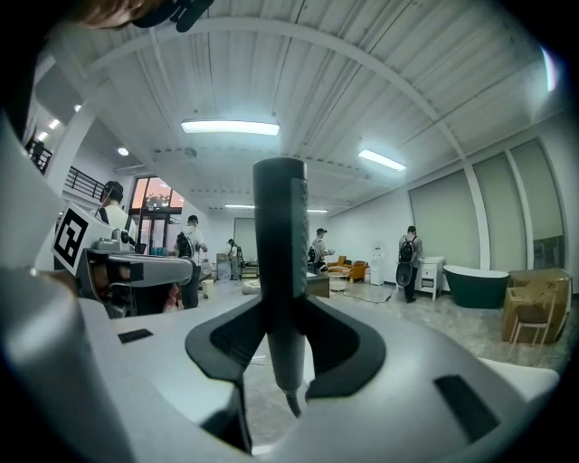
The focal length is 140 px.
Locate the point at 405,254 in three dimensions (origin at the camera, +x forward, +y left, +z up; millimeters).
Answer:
(2182, -2273, -522)

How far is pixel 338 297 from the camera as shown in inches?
112.20

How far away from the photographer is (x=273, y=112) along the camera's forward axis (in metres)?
1.454

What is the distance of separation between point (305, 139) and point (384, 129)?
4.149ft

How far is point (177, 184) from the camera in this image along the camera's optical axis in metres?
3.012

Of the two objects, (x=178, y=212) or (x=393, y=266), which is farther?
(x=178, y=212)

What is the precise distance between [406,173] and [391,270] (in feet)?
8.793

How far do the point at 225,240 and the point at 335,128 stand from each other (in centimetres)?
546.7

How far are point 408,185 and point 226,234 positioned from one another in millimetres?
6594

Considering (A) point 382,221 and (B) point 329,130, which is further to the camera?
(A) point 382,221

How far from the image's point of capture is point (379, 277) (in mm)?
3443

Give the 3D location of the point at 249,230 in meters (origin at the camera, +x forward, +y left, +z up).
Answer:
(5.876, 1.790, -0.094)

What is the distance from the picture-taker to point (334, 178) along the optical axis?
3250 millimetres

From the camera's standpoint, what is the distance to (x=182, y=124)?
42.96 inches

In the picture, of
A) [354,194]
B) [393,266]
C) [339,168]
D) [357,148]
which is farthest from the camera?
[354,194]

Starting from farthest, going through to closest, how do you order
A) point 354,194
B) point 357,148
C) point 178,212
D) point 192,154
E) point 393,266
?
point 178,212 → point 354,194 → point 393,266 → point 357,148 → point 192,154

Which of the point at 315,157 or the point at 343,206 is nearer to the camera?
the point at 315,157

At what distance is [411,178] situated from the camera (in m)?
2.604

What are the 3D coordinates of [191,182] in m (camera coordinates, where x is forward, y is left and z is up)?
(3.016, 2.569, 1.196)

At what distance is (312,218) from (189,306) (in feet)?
18.532

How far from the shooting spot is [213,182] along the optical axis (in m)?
3.187

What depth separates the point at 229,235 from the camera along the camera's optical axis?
18.252ft

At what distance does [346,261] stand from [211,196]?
5404mm
